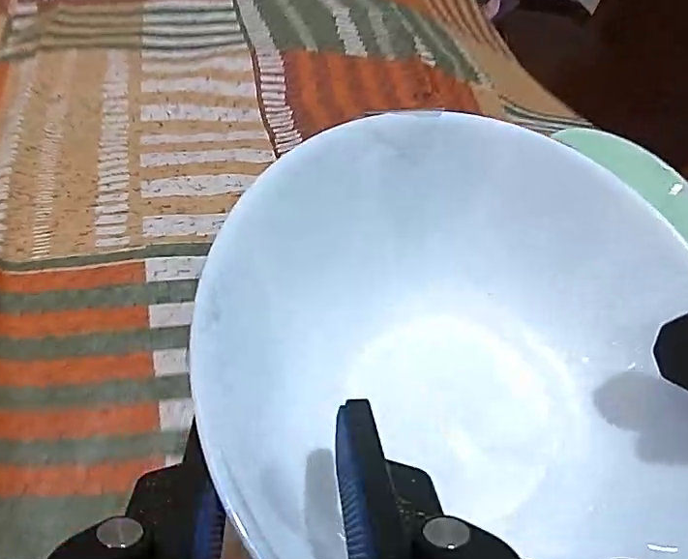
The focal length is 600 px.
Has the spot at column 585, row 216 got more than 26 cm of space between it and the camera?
No.

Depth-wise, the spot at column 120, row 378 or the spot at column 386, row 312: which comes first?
The spot at column 386, row 312.

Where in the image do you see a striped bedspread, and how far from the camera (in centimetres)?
column 17, row 244, 26 cm

